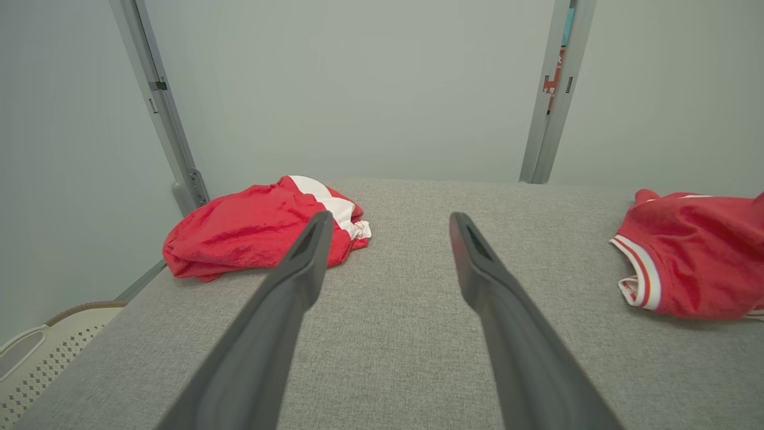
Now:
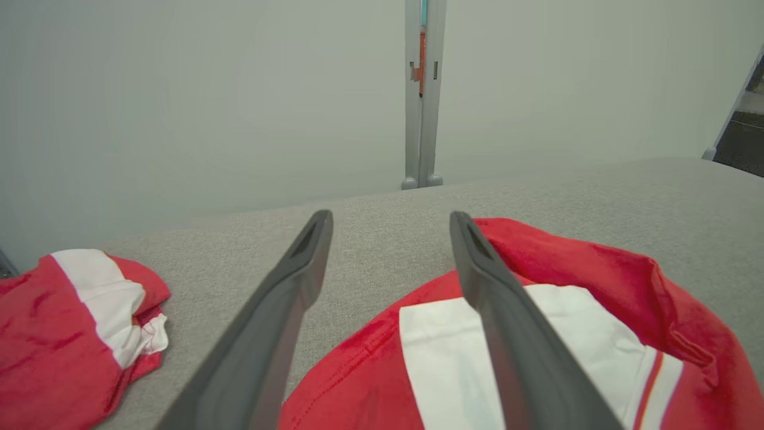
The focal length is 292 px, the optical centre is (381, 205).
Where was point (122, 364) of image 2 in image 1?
[350, 237]
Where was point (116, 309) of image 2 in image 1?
[341, 210]
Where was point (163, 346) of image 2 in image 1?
[368, 236]
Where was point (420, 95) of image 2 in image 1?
[549, 106]
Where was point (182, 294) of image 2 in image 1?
[370, 214]
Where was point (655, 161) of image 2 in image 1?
out of view
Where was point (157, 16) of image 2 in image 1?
[350, 27]
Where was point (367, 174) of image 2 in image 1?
[483, 172]
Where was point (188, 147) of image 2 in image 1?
[347, 128]
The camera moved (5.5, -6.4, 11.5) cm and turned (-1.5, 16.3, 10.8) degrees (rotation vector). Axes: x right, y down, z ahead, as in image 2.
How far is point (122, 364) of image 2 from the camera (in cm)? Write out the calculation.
Same point in image 1: (350, 237)
Lens distortion: too large to triangulate
Estimated depth: about 18.1 cm
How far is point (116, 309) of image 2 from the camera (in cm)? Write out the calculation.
Same point in image 1: (341, 210)
Lens distortion: too large to triangulate
Estimated depth: about 20.8 cm
